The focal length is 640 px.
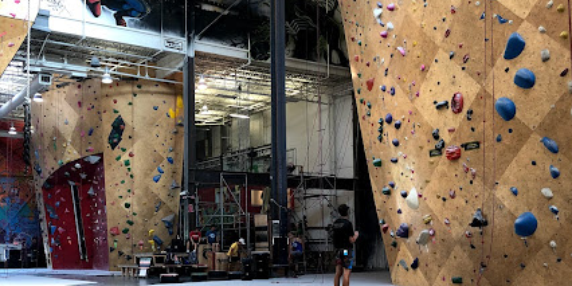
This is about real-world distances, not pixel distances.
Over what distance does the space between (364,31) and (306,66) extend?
8.65 m

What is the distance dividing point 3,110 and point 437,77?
1678 cm

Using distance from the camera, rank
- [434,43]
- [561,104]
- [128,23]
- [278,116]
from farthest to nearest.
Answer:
[128,23], [278,116], [434,43], [561,104]

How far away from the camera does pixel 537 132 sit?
7972mm

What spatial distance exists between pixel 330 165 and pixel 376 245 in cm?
303

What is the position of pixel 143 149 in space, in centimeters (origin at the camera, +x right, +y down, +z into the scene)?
(-422, 20, 1872)

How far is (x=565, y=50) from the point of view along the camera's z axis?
25.0ft

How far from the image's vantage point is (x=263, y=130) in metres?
25.1

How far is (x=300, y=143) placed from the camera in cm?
2258

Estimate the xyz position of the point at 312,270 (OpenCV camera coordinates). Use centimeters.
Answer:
(70, 343, 1721)

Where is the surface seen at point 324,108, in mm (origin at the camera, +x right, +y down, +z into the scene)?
(1300, -1191, 21877)

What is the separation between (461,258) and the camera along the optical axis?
918cm

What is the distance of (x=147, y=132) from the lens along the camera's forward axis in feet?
61.7

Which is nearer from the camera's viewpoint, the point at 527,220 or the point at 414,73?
the point at 527,220

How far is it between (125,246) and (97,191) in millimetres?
1993

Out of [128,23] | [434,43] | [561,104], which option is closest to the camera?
[561,104]

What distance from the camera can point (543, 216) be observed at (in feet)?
26.0

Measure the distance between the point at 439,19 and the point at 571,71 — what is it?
2424 mm

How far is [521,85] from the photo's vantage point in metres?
8.11

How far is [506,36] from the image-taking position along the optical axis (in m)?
8.37

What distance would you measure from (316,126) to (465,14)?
1300cm

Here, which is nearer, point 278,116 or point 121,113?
point 278,116
